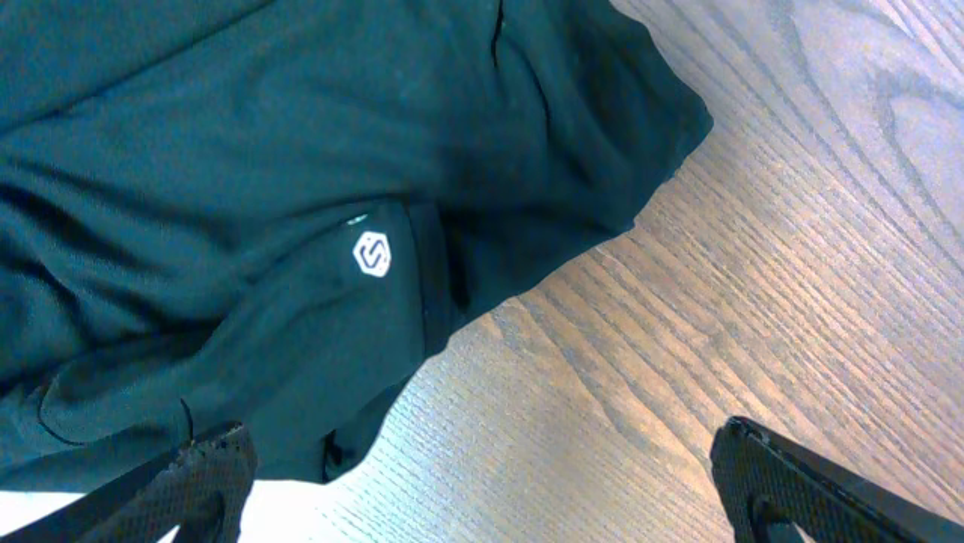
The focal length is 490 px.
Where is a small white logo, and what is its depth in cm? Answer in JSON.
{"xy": [372, 251], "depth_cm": 21.0}
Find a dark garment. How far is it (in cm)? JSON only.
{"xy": [252, 141], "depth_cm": 23.3}
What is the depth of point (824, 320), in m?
0.28
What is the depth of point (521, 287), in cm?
24.3
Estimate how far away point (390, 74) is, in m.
0.24
